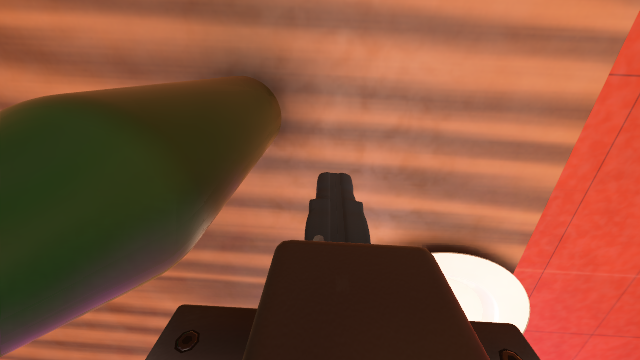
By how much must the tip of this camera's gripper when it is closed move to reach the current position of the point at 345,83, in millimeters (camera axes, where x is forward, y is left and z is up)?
(66, -14, 93)

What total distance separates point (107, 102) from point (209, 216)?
0.165ft

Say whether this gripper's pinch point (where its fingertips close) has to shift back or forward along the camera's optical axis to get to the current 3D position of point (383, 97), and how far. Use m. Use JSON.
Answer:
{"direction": "forward", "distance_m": 0.070}

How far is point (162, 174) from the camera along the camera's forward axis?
0.077 metres

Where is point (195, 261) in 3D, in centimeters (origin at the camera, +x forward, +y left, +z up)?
(33.1, 16.4, -10.8)

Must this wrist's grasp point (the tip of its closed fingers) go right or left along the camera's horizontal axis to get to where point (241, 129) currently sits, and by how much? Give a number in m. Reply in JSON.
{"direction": "left", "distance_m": 0.053}

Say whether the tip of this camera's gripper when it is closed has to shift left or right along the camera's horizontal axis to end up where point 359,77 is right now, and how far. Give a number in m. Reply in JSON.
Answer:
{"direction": "right", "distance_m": 0.027}

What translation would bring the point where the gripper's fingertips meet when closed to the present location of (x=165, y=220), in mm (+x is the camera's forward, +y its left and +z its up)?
(-91, 57, -10)

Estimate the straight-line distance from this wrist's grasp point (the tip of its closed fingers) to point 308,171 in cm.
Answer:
10.7

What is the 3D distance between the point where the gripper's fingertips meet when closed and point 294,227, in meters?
0.151

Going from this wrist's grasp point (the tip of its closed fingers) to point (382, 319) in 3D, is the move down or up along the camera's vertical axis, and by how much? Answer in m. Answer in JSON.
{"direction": "down", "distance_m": 0.017}

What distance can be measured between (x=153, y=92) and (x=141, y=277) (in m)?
0.070

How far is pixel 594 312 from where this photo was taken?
54.66 inches

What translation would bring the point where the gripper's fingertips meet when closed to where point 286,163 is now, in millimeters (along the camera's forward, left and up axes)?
(101, 45, 20)

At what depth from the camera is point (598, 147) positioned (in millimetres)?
1010

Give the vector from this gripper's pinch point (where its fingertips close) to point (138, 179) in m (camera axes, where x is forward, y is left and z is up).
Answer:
(-0.097, 0.061, 0.003)

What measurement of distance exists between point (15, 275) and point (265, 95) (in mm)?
183

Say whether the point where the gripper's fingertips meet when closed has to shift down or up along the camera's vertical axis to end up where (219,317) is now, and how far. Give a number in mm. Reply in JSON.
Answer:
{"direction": "down", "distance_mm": 29}

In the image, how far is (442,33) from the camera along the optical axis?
0.215m

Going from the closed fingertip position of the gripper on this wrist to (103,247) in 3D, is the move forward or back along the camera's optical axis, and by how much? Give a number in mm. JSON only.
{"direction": "back", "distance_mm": 105}
